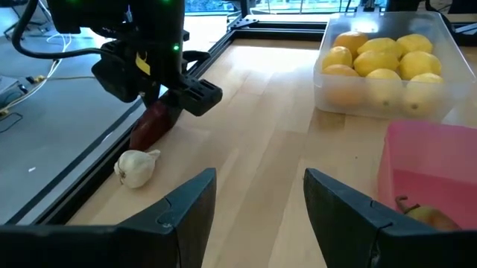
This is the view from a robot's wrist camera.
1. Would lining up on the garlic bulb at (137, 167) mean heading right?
No
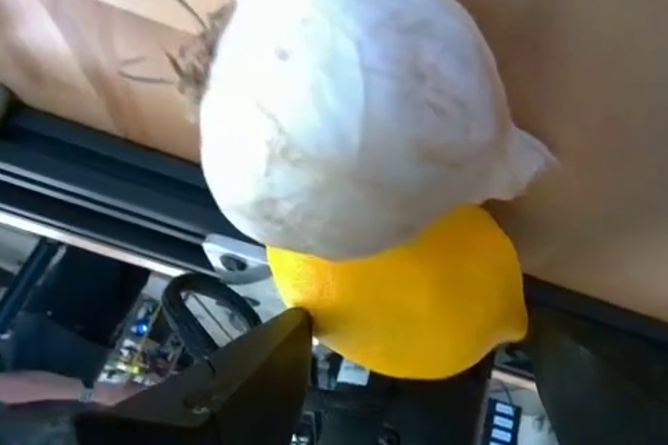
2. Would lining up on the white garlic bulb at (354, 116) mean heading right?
No
